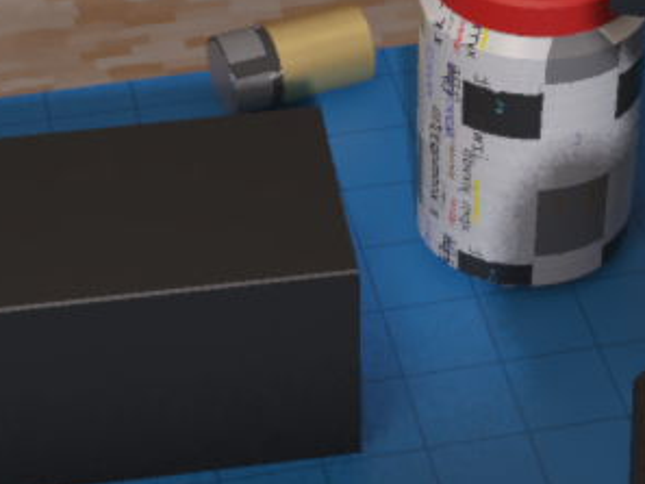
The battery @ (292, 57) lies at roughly 81.6 cm from the camera.
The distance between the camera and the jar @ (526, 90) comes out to 68.4 cm.
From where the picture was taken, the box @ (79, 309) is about 62.6 cm away.
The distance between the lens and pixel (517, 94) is 68.6 cm.
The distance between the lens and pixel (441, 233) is 74.4 cm.
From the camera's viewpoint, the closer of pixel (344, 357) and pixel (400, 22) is pixel (344, 357).
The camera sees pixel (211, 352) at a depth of 64.5 cm.
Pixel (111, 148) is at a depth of 68.2 cm.
